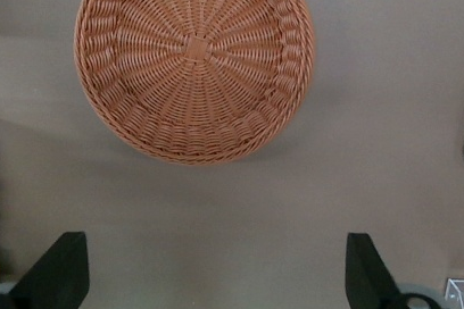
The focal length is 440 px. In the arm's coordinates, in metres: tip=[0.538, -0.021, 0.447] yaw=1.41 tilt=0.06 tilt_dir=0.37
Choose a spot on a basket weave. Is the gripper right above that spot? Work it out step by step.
Basket weave: at (193, 47)
Where the gripper would land: (232, 69)
Error right in the image ~ -0.051 m
Error up in the image ~ 0.030 m
Image right, in the arm's axes = (cos(yaw), sin(yaw)) = (cos(1.41), sin(1.41)) = (0.160, 0.987)
Image up, in the arm's axes = (-sin(yaw), cos(yaw)) = (-0.987, 0.160)
Move = error right * image right + error up * image up = -0.051 * (0.160, 0.987) + 0.030 * (-0.987, 0.160) = (-0.038, -0.046) m
Target = tip + move = (0.538, -0.021) + (-0.038, -0.046) = (0.500, -0.067) m
Length of the move = sqrt((-0.038)**2 + (-0.046)**2) = 0.060 m
Lined up (within 0.02 m)? 0.060 >= 0.02, so no
